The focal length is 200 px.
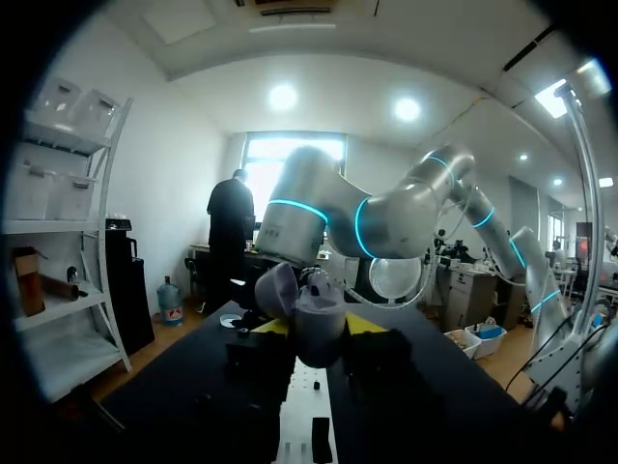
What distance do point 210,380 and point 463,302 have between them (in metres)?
1.90

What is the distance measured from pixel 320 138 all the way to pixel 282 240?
9.536 ft

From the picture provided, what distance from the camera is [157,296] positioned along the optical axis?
1.42 m

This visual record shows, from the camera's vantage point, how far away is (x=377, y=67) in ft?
4.16

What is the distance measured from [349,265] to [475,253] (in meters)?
1.76

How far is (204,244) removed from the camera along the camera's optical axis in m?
2.32

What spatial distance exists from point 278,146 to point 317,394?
10.150ft

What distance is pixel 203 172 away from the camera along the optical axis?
2292 mm

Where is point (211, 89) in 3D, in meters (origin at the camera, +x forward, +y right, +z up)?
(1.561, -1.161, 1.608)

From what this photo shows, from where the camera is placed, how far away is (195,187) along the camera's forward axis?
2.17 m

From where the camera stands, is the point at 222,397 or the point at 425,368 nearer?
the point at 222,397

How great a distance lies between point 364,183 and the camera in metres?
2.81

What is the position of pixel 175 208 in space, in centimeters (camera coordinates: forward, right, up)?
(183.6, -158.3, 31.2)

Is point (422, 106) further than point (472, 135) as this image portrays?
No

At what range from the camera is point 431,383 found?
0.26 m

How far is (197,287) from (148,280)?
0.80 meters

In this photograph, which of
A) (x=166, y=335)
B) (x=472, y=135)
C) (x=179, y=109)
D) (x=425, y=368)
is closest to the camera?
(x=425, y=368)

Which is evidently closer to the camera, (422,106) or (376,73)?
(376,73)

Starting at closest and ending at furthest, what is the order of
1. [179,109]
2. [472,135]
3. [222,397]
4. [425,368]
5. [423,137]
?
[222,397], [425,368], [179,109], [472,135], [423,137]

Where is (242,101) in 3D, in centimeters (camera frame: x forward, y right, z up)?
(189.1, -88.8, 159.8)

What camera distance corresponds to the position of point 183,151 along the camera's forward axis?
71.59 inches

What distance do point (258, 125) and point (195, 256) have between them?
2005mm

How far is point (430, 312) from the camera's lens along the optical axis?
2.00m
